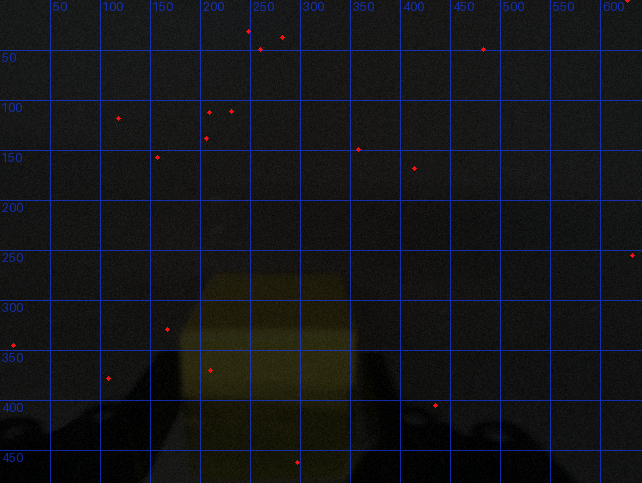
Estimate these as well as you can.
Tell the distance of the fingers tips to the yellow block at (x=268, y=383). 4.5 centimetres
